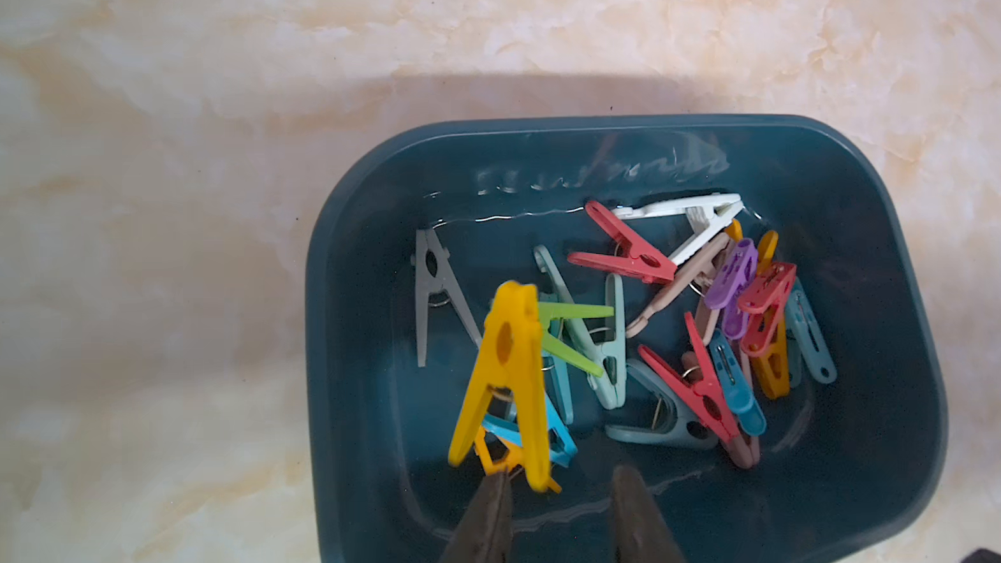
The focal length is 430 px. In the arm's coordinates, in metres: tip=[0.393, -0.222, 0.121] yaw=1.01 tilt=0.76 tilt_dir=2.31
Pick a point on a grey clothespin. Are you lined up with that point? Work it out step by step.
Grey clothespin: pixel (429, 257)
Where the gripper would land, going straight down: (533, 482)
Error right in the image ~ -0.033 m
Error up in the image ~ 0.073 m
Image right, in the arm's axes = (cos(yaw), sin(yaw)) = (cos(1.01), sin(1.01)) = (0.532, 0.847)
Image up, in the arm's axes = (-sin(yaw), cos(yaw)) = (-0.847, 0.532)
Move = error right * image right + error up * image up = -0.033 * (0.532, 0.847) + 0.073 * (-0.847, 0.532) = (-0.079, 0.011) m
Target = tip + move = (0.393, -0.222) + (-0.079, 0.011) = (0.314, -0.211) m
Distance to move = sqrt((-0.079)**2 + 0.011**2) = 0.080 m
Lined up (within 0.02 m)? 0.080 >= 0.02, so no
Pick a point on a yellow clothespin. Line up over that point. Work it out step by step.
Yellow clothespin: pixel (505, 366)
Where the gripper would land, going straight down: (533, 482)
Error right in the image ~ -0.008 m
Error up in the image ~ 0.028 m
Image right, in the arm's axes = (cos(yaw), sin(yaw)) = (cos(1.01), sin(1.01)) = (0.532, 0.847)
Image up, in the arm's axes = (-sin(yaw), cos(yaw)) = (-0.847, 0.532)
Move = error right * image right + error up * image up = -0.008 * (0.532, 0.847) + 0.028 * (-0.847, 0.532) = (-0.028, 0.008) m
Target = tip + move = (0.393, -0.222) + (-0.028, 0.008) = (0.365, -0.214) m
Distance to move = sqrt((-0.028)**2 + 0.008**2) = 0.029 m
Lined up before moving (within 0.02 m)? 0.029 >= 0.02, so no
